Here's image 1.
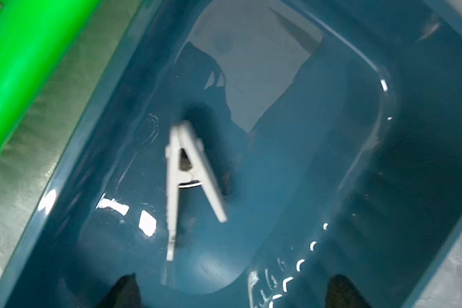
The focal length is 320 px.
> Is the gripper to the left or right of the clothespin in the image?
Right.
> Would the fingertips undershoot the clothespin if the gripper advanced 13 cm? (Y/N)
N.
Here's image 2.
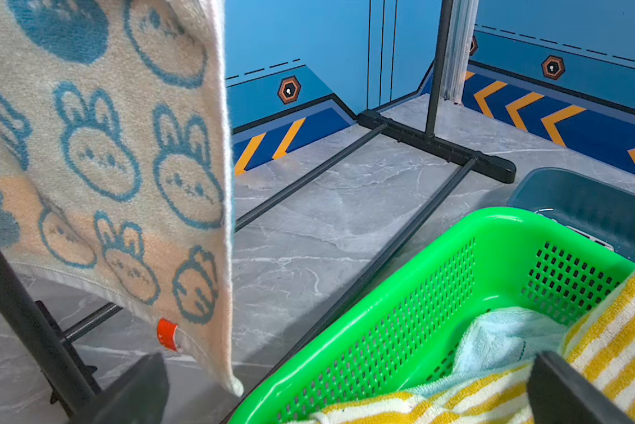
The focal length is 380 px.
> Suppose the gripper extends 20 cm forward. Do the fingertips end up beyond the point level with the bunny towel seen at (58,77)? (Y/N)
Y.
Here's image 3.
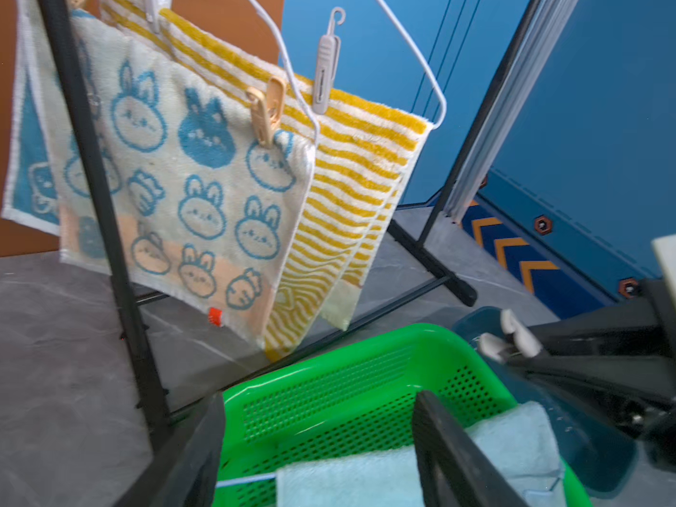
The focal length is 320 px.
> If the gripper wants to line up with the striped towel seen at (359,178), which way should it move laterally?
Right.
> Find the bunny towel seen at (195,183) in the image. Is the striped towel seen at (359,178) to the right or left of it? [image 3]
Right.
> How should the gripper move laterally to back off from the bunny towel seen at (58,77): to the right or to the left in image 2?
Right.
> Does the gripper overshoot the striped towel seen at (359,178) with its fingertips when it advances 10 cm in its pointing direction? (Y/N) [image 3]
N.
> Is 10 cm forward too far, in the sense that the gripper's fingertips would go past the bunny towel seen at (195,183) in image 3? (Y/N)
N.
